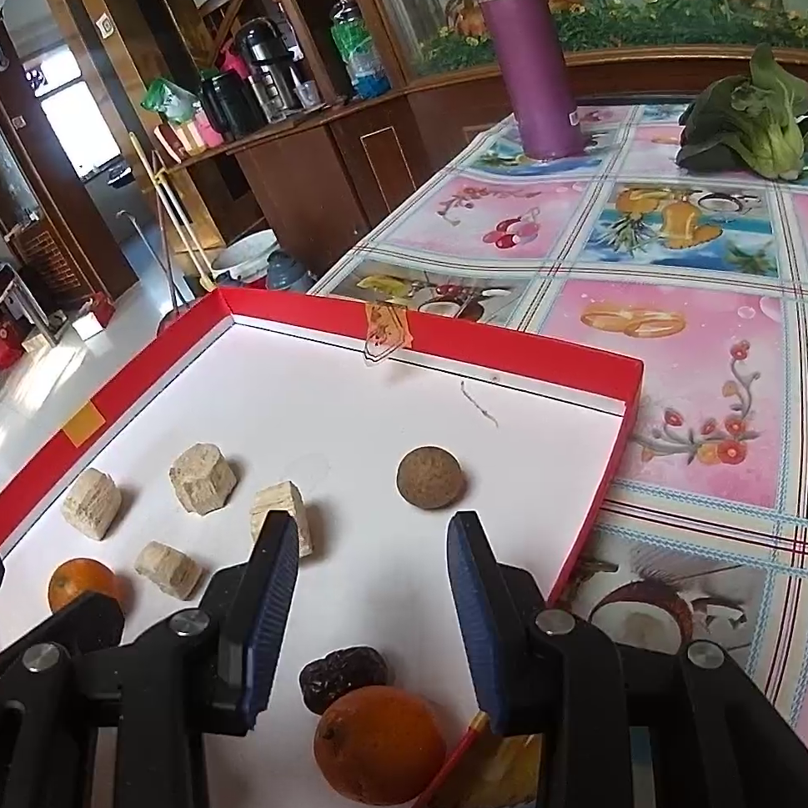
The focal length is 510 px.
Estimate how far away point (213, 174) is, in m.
1.866
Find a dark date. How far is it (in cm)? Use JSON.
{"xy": [341, 675], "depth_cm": 12.7}
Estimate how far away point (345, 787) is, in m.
0.095
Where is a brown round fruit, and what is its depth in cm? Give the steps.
Location: (429, 477)
Edges: (407, 502), (454, 456)
Apparent size = sqrt((454 - 407)**2 + (502 - 456)**2) = 66 px
Physical size ~ 2.3 cm
Distance from the camera = focal length * physical size / apparent size = 510 * 2.3 / 66 = 17.8 cm
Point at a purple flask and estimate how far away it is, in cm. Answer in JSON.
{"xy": [514, 49], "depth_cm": 36.5}
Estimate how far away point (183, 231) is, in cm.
194.8
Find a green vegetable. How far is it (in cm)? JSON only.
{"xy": [752, 118], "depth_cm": 24.9}
